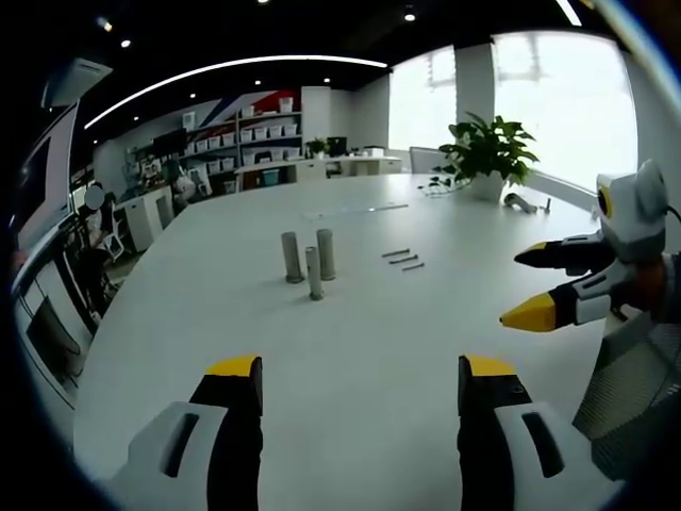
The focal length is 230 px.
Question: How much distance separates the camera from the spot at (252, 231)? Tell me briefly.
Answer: From the lens, the spot at (252, 231) is about 469mm away.

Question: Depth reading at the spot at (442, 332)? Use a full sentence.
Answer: Relative to the camera, the spot at (442, 332) sits at a depth of 210mm.

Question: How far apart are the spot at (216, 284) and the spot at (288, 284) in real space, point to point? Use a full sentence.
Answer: From the spot at (216, 284) to the spot at (288, 284) it is 115mm.

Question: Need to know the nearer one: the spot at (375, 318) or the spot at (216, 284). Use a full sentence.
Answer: Between the spot at (375, 318) and the spot at (216, 284), the one closer to the camera is the spot at (375, 318).

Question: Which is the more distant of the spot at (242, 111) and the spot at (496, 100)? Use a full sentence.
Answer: From the camera's viewpoint, the farther of the spot at (242, 111) and the spot at (496, 100) is the spot at (242, 111).

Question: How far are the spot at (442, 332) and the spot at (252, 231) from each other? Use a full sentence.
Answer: The spot at (252, 231) lies at a distance from the spot at (442, 332) of about 433mm.

